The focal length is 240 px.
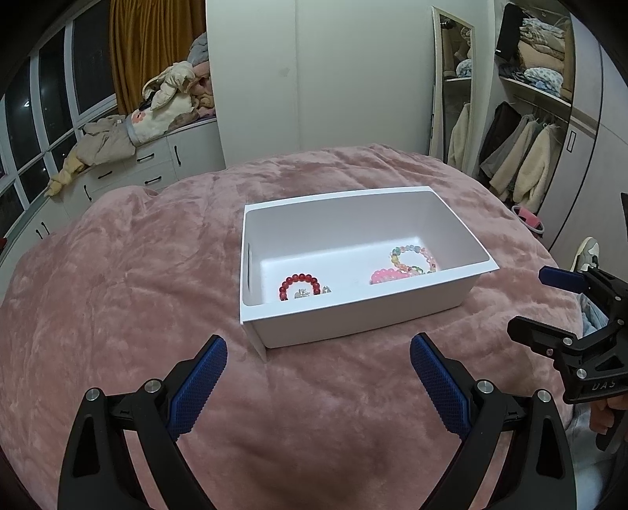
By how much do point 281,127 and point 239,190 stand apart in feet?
2.296

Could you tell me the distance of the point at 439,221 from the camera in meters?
0.335

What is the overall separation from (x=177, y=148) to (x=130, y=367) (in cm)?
140.2

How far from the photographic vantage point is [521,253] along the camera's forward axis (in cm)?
33.7

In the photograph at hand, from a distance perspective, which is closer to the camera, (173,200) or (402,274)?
(402,274)

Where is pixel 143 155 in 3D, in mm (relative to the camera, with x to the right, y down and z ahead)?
(-1075, -714, 1087)

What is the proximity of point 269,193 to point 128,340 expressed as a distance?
15.09 inches

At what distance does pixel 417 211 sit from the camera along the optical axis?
0.364 meters

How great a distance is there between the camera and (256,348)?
24.8 centimetres

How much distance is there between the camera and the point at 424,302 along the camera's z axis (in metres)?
0.260

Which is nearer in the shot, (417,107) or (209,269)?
(209,269)

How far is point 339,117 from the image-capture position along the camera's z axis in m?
1.065

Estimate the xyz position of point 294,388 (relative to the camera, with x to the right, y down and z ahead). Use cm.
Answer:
(-2.3, 12.9, 24.1)

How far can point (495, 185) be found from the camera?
1312 millimetres

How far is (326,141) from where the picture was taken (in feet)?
3.780

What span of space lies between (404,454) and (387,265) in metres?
0.270

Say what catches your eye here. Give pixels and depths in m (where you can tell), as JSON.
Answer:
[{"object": "red bead bracelet", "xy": [298, 283]}, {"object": "pastel multicoloured bead bracelet", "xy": [412, 257]}, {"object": "mirror", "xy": [451, 86]}, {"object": "white plastic bin", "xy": [353, 322], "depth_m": 0.259}, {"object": "pink bead bracelet", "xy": [387, 275]}, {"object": "pink bedspread", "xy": [118, 298], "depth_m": 0.290}]

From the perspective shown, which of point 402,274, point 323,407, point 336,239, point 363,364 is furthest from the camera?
point 336,239
